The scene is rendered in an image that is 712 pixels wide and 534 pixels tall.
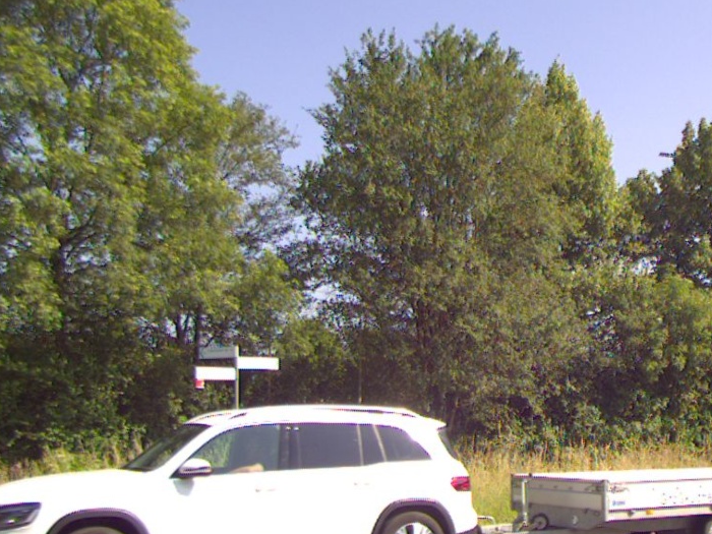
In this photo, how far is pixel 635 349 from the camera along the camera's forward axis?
1202 inches

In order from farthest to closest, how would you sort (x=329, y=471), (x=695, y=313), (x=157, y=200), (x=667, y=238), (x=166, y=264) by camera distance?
(x=667, y=238) → (x=695, y=313) → (x=157, y=200) → (x=166, y=264) → (x=329, y=471)

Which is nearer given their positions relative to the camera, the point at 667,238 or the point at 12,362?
the point at 12,362

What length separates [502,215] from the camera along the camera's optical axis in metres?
29.7

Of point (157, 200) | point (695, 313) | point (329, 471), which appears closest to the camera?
point (329, 471)

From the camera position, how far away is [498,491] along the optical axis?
960cm

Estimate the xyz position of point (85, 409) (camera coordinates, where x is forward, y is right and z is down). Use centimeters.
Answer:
(2362, -610, 317)

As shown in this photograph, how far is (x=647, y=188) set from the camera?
3406cm

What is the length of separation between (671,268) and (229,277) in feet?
53.1

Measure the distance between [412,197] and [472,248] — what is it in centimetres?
256

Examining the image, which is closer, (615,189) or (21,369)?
(21,369)

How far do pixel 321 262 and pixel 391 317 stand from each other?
2.55m

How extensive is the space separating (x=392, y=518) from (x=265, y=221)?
21.5 metres

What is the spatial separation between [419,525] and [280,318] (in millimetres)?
14988

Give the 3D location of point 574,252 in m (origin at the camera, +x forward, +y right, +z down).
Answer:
(32.88, 7.25, -0.47)

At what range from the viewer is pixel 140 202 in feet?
78.9

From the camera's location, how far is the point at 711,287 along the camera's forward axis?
32.9 m

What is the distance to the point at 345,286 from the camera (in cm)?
2749

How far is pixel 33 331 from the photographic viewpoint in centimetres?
2473

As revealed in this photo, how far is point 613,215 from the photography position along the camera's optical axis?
110ft

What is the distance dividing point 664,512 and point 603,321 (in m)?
20.4

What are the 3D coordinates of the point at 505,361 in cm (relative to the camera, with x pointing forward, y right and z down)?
(2871, 435, 260)

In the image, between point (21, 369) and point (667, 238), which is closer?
point (21, 369)
